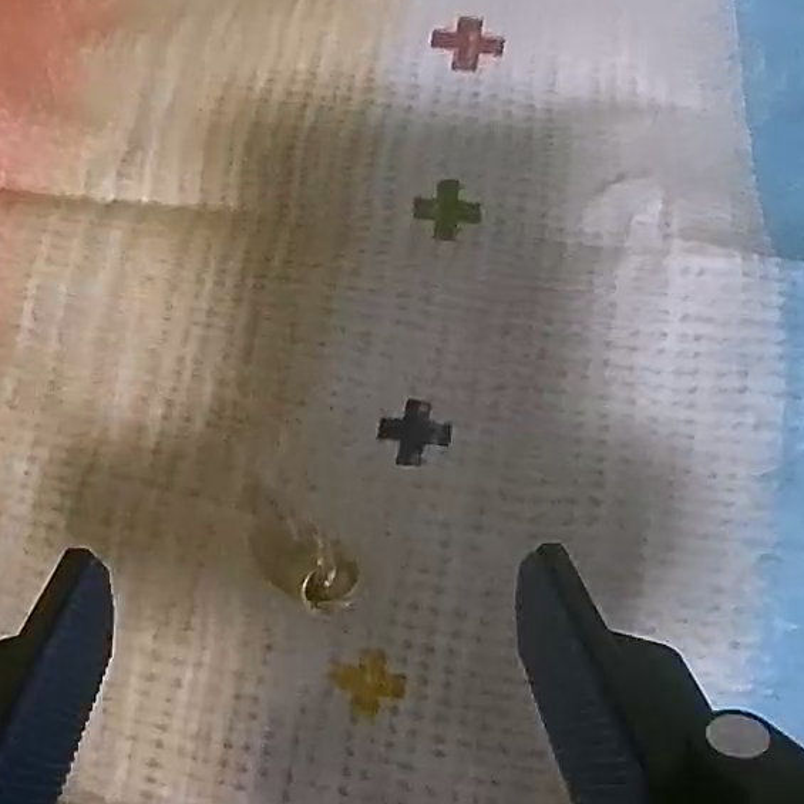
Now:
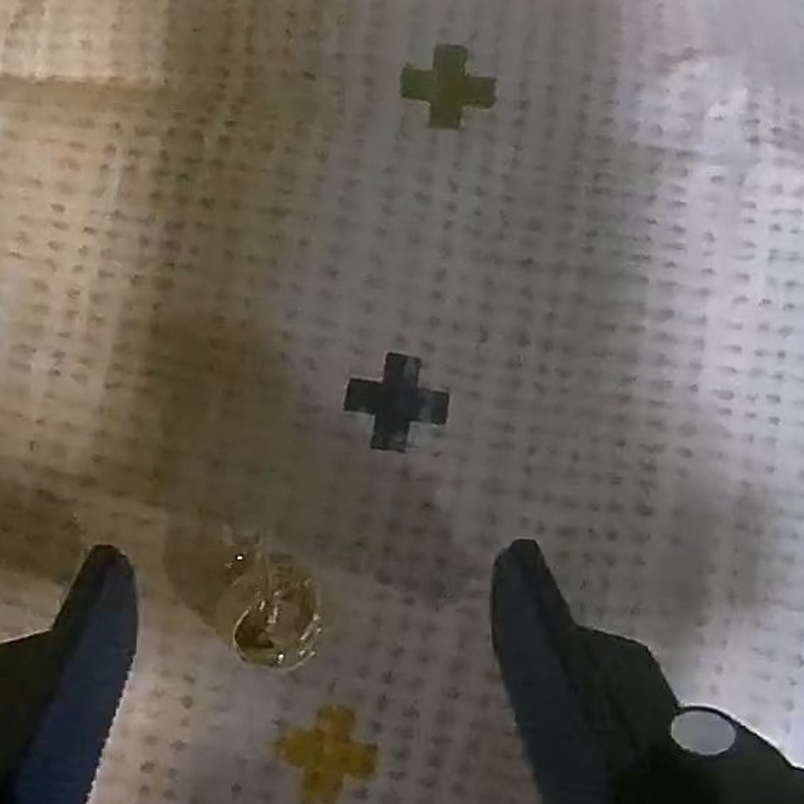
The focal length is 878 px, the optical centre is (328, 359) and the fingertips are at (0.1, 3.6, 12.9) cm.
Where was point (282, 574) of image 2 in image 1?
[334, 553]
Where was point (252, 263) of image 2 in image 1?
[307, 341]
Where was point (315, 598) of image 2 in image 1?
[357, 569]
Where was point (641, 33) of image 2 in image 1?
[585, 163]
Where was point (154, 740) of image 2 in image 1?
[242, 676]
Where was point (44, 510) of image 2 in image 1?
[162, 513]
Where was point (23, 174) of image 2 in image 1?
[139, 273]
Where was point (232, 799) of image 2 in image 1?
[299, 717]
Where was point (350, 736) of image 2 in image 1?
[384, 668]
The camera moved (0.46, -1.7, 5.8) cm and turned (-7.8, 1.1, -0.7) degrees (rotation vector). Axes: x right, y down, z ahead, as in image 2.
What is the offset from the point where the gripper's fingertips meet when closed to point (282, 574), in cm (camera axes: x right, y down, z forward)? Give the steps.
In image 1: (334, 553)
Lens distortion: small
Corrected for the turn = (334, 553) rotated by (7.8, -1.1, 0.7) degrees = (316, 431)
Disparity in y = 431 - 574 = -143 px
Pixels from centre = 431 - 359 = 72 px
Depth = (focal length * move down - pixels from centre * move ahead) / disparity = (878 * (-1.7) - 72 * 5.8) / (-143) = (-1492.6 - 417.6) / (-143) = -1910.2 / (-143) = 13.4 cm
Right of the camera = (x - centre x) * depth / focal length = (282 - 328) * 13.4 / 878 = -0.7 cm
Down from the camera = (y - centre y) * depth / focal length = (574 - 359) * 13.4 / 878 = 3.3 cm
Offset = (right, down, depth) - fingertips = (-0.7, 3.3, 13.4) - (0.1, 3.6, 12.9) = (-0.8, -0.3, 0.5) cm
Between the fingers? maybe
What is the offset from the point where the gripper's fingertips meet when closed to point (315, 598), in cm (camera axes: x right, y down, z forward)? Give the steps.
In image 1: (357, 569)
Lens distortion: small
Corrected for the turn = (357, 569) rotated by (7.8, -1.1, 0.7) degrees = (338, 446)
Disparity in y = 446 - 598 = -152 px
Pixels from centre = 446 - 359 = 87 px
Depth = (focal length * move down - pixels from centre * move ahead) / disparity = (878 * (-1.7) - 87 * 5.8) / (-152) = (-1492.6 - 504.6) / (-152) = -1997.2 / (-152) = 13.1 cm
Right of the camera = (x - centre x) * depth / focal length = (315 - 328) * 13.1 / 878 = -0.2 cm
Down from the camera = (y - centre y) * depth / focal length = (598 - 359) * 13.1 / 878 = 3.6 cm
Offset = (right, down, depth) - fingertips = (-0.2, 3.6, 13.1) - (0.1, 3.6, 12.9) = (-0.3, 0.0, 0.2) cm
Between the fingers? yes
